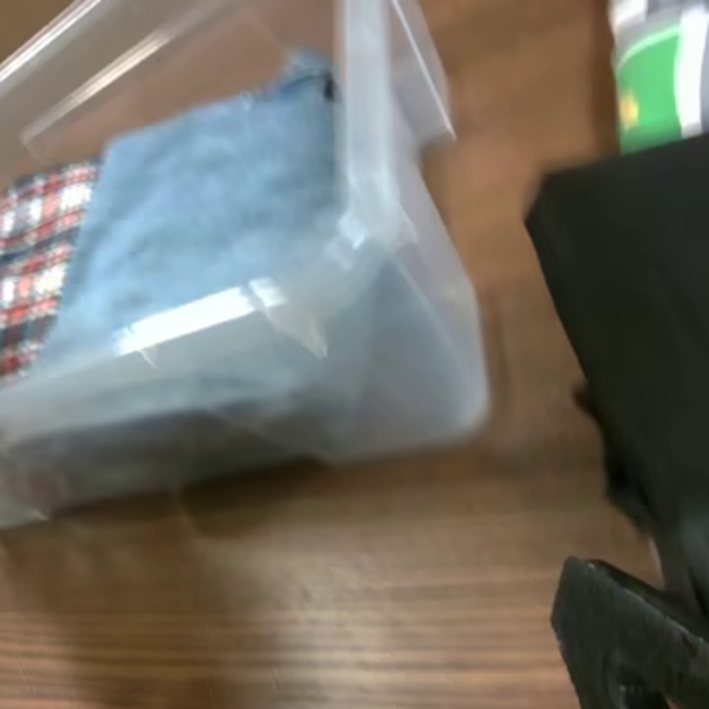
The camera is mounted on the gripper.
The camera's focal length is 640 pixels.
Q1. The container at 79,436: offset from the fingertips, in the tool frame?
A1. 0.074 m left / 0.064 m down / 0.143 m forward.

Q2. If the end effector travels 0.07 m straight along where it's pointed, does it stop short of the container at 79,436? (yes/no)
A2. Yes.

